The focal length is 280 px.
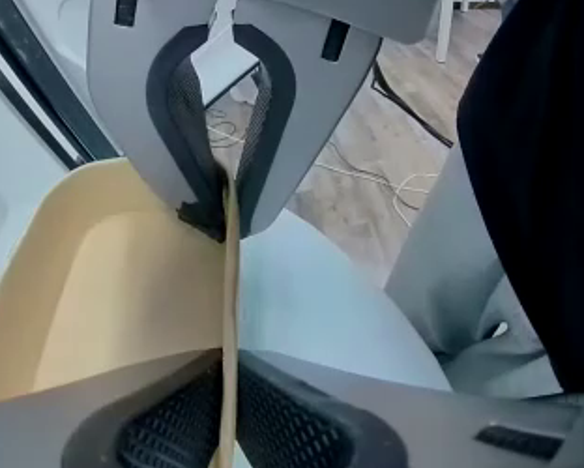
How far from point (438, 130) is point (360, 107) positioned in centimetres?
45.4

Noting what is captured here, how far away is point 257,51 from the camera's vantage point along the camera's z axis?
7.8 cm

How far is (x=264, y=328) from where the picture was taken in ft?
0.820

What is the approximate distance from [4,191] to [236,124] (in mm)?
1504

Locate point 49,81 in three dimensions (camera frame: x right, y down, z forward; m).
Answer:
(-0.232, -0.150, 0.188)

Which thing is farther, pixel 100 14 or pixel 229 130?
pixel 229 130

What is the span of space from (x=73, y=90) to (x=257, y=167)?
265 millimetres

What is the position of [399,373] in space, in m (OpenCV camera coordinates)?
(0.089, 0.112, 0.220)

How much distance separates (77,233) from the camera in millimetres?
152

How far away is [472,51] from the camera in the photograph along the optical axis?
1881 millimetres

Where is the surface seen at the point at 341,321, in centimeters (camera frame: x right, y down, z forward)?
(4.4, 7.6, 24.8)

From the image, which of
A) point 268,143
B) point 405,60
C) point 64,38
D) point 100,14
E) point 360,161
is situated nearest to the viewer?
point 100,14

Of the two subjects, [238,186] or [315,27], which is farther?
[238,186]

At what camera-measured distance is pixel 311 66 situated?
8.2cm

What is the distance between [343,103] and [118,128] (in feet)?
0.261

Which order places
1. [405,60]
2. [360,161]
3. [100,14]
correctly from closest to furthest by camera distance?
[100,14], [360,161], [405,60]

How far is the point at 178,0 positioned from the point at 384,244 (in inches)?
44.96

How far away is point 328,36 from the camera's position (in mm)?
76

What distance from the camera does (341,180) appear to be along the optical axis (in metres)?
1.301

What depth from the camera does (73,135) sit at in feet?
0.797

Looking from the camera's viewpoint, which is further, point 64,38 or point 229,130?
point 229,130

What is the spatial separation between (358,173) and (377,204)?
7.60 inches

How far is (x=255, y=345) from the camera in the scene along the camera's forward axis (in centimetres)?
24.1
